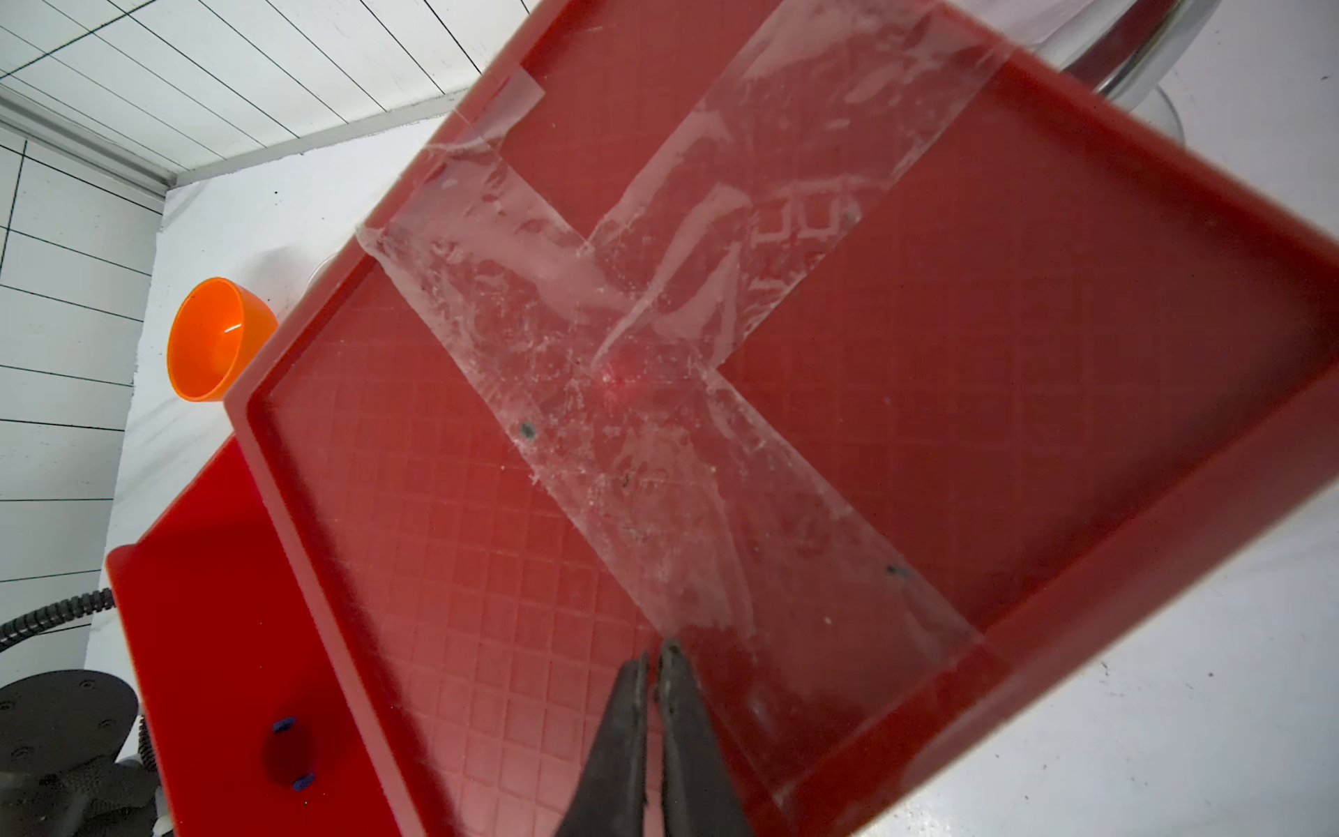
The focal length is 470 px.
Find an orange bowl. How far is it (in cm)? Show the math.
Position in the image: (225, 323)
Edge pixels: (173, 387), (248, 291)
Apparent size = sqrt((248 - 173)^2 + (387 - 291)^2) = 122 px
Physical size: about 11.6 cm
Distance from the camera = focal length * physical size / apparent size = 470 * 11.6 / 122 = 44.7 cm
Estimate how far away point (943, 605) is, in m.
0.08
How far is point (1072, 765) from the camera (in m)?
0.24
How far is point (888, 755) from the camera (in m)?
0.08
